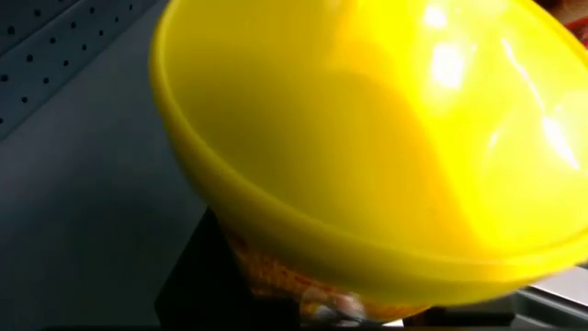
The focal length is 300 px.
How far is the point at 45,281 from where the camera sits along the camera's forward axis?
0.649ft

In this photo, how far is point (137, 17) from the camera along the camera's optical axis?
34.1 cm

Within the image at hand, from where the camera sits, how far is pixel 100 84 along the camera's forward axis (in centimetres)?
28.1

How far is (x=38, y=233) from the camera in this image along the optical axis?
0.690 ft

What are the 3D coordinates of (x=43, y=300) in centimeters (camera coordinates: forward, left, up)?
(19.3, 16.0, -8.2)

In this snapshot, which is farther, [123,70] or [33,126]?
[123,70]

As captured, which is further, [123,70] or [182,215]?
[123,70]

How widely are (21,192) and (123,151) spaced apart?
0.073 m

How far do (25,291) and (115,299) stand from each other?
2.15 inches

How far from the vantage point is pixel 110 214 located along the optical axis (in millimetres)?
224

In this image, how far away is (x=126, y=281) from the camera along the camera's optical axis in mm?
206

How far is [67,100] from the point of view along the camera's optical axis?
265 mm

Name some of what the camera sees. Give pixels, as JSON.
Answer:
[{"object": "lid", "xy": [368, 119]}]

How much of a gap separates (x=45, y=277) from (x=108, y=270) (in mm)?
38

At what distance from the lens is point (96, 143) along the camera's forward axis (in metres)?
0.249

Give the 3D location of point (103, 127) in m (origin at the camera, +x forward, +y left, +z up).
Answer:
(0.259, 0.164, 0.039)

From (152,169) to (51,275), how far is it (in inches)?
3.78

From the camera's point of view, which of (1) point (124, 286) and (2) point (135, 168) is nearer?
(1) point (124, 286)
